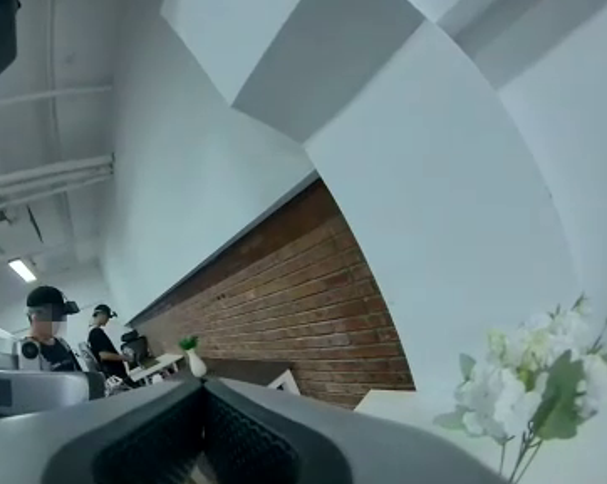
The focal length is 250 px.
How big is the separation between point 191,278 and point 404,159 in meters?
1.653

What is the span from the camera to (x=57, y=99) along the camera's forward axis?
4.030 ft

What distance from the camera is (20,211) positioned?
158.4 cm

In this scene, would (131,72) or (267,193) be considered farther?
(131,72)

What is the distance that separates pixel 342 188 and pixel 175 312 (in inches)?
87.14

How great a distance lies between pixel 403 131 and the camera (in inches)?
21.00

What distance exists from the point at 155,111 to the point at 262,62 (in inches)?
42.14

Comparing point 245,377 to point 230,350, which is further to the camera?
point 230,350

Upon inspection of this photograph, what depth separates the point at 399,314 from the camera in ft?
2.138

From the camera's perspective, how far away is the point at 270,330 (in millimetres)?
1321

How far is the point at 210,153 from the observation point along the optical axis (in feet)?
3.305

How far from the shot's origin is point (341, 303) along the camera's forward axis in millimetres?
1000

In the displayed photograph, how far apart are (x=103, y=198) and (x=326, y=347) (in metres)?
3.040

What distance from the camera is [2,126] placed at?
102.3 centimetres

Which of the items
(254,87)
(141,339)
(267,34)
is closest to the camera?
(267,34)

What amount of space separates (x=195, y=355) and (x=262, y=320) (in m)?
0.639

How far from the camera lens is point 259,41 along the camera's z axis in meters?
0.468

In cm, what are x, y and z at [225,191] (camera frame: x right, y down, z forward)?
(-31.5, -21.6, 102.1)

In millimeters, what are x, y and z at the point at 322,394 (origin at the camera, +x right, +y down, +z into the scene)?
(136, 746, 1188)

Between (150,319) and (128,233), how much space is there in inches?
61.84

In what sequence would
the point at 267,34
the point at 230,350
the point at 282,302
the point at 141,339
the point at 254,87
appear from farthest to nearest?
the point at 141,339
the point at 230,350
the point at 282,302
the point at 254,87
the point at 267,34

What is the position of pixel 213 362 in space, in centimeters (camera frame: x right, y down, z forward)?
(-63.2, 93.0, 171.9)
